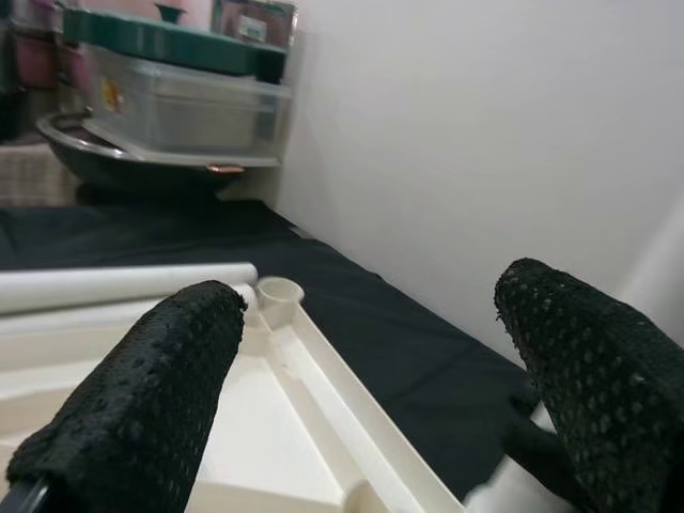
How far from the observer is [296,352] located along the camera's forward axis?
0.501 metres

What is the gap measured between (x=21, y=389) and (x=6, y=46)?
2.861ft

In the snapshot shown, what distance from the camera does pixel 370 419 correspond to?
1.378 feet

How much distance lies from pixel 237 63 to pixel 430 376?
2.099 ft

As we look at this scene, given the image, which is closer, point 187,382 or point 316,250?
point 187,382

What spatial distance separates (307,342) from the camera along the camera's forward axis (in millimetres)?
518

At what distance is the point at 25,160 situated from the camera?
852 mm

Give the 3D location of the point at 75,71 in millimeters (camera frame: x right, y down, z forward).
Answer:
(-574, -392, 914)

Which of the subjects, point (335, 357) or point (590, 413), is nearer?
point (590, 413)

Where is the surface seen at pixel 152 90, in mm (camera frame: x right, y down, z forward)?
(-324, -276, 721)

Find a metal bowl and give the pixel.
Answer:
(107,164)

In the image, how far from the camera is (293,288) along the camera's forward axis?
0.568m

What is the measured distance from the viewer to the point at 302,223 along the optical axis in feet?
2.946

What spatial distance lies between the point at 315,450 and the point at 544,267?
13.65 inches

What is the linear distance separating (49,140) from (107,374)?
2.928 ft

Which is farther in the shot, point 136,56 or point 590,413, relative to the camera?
point 136,56

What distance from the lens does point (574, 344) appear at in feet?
0.249

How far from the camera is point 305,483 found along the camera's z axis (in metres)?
0.352
